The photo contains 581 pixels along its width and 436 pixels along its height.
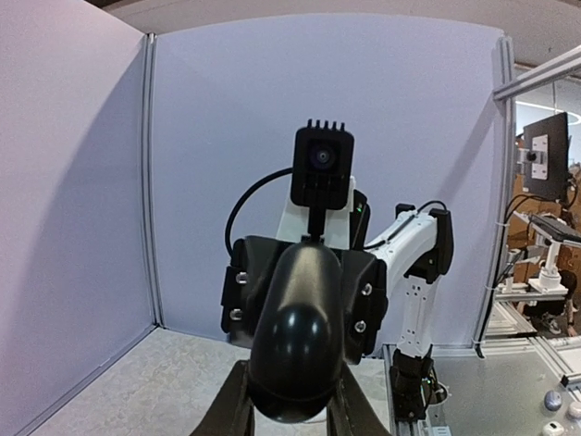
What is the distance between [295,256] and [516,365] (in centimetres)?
94.7

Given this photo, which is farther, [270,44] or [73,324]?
[270,44]

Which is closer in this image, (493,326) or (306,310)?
(306,310)

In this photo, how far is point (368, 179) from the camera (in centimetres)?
77.7

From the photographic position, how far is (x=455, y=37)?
657 millimetres

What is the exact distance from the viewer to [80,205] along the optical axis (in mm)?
649

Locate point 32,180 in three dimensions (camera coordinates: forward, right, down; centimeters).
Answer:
(49.7, -53.2, -7.4)

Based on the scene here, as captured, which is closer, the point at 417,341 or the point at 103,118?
the point at 417,341

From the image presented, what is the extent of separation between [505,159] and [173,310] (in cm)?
109.8

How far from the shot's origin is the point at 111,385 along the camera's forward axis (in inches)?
24.10

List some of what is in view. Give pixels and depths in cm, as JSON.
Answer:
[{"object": "case", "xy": [305, 329], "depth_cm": 7.2}]

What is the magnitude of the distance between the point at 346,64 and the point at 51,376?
41.35 inches

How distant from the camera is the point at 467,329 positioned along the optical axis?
798mm

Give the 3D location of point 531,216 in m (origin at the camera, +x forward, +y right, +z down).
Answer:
(0.806, 0.770, -0.002)

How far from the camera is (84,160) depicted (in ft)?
2.125

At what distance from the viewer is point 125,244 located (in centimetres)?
82.9

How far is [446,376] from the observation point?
681mm

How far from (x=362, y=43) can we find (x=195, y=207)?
64.7 centimetres
